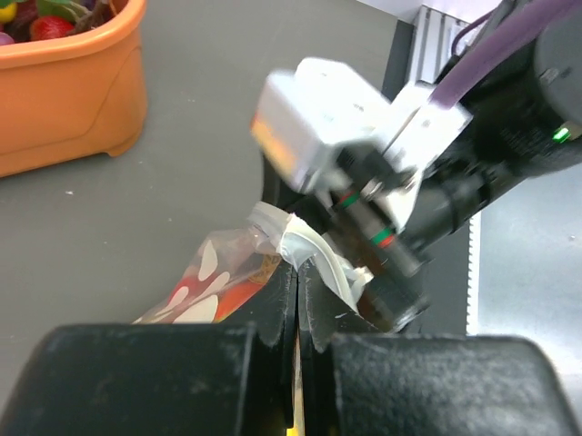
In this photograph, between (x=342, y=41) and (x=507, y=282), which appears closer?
(x=507, y=282)

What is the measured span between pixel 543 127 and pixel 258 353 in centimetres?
14.5

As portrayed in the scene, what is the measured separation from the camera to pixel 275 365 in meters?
0.05

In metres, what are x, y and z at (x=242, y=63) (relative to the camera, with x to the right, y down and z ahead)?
(-0.075, -0.220, 0.500)

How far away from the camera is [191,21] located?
51.5 cm

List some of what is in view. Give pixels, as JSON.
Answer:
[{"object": "bag", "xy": [210, 282]}]

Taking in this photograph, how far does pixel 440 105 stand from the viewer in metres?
0.12

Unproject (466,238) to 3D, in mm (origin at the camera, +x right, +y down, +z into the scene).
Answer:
(216, 25, 446)

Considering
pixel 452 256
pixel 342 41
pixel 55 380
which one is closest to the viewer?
pixel 55 380

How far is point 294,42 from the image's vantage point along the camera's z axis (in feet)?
1.78

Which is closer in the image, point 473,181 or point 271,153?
point 271,153

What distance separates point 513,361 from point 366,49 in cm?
62.0

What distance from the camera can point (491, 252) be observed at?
0.45 meters

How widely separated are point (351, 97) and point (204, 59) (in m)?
0.43

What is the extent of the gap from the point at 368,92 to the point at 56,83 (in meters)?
0.26

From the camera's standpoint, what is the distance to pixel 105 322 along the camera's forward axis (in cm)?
32.5

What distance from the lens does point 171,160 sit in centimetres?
41.1

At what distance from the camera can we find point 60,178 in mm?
374
